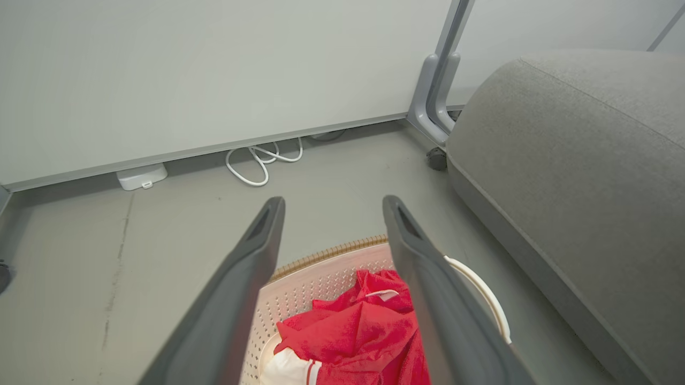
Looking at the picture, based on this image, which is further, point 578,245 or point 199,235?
point 199,235

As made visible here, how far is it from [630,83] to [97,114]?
0.833m

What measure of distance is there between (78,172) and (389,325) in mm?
638

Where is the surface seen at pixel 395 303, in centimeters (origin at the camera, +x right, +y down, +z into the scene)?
(6.3, 14.3, 31.1)

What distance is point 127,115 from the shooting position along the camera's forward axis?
465 mm

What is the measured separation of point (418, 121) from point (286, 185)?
426 millimetres

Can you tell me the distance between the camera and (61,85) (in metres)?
0.391

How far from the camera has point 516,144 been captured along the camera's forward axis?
0.420 metres

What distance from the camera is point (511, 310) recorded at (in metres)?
0.464

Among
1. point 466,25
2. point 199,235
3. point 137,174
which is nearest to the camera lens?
point 199,235

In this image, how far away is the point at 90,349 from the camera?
0.359 m

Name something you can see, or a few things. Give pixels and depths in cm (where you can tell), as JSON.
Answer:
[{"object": "looped white cable", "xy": [261, 161]}, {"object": "basket", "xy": [304, 289], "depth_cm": 35.9}, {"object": "small white box", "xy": [141, 176], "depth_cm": 56.6}, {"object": "clothing", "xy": [352, 331], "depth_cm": 30.0}]

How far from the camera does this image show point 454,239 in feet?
1.859

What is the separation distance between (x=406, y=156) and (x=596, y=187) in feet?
1.518

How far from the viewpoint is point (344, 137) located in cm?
78.7

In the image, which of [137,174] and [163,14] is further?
[137,174]

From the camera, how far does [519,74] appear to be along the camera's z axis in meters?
0.422

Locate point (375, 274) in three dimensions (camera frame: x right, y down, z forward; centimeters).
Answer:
(4.7, 12.9, 37.4)
